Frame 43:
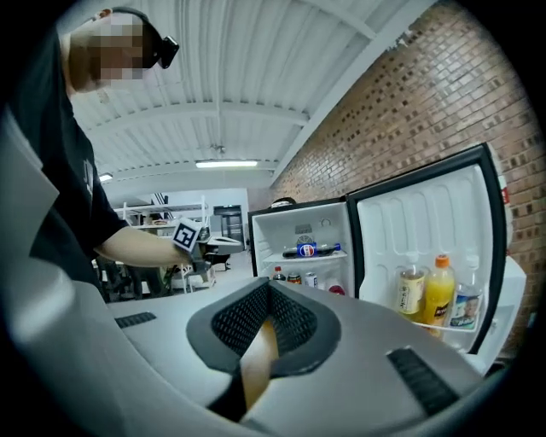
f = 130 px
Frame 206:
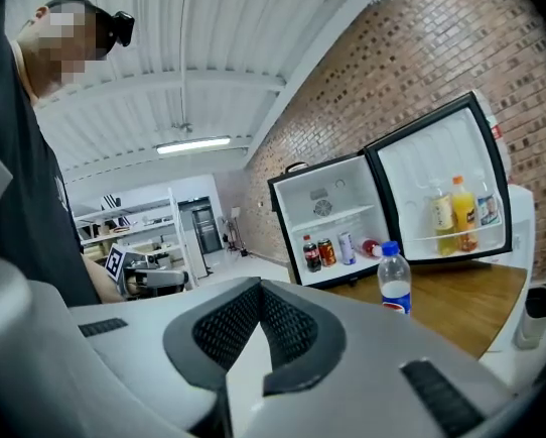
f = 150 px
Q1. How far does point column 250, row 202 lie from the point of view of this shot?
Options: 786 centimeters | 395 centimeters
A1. 395 centimeters

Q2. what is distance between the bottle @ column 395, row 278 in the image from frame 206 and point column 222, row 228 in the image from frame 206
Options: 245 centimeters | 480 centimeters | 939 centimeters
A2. 480 centimeters

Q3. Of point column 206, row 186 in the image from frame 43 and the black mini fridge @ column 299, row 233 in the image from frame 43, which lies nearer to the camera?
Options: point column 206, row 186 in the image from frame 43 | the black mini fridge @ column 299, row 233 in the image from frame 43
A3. the black mini fridge @ column 299, row 233 in the image from frame 43

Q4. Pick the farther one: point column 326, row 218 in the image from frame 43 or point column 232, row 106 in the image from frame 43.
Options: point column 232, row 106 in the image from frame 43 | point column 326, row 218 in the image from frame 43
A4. point column 232, row 106 in the image from frame 43

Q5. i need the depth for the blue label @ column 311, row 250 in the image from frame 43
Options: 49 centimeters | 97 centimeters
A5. 49 centimeters

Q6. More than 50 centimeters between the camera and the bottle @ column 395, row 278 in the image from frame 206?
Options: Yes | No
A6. No

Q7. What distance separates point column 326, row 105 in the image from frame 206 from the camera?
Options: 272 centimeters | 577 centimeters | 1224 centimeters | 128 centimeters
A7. 128 centimeters

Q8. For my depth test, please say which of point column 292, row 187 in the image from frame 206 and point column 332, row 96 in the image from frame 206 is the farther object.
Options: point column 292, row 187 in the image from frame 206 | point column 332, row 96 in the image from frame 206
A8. point column 332, row 96 in the image from frame 206

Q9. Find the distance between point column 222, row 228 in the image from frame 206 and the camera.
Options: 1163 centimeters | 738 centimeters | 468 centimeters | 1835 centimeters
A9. 468 centimeters

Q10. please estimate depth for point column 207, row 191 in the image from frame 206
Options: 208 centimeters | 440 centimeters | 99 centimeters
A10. 440 centimeters

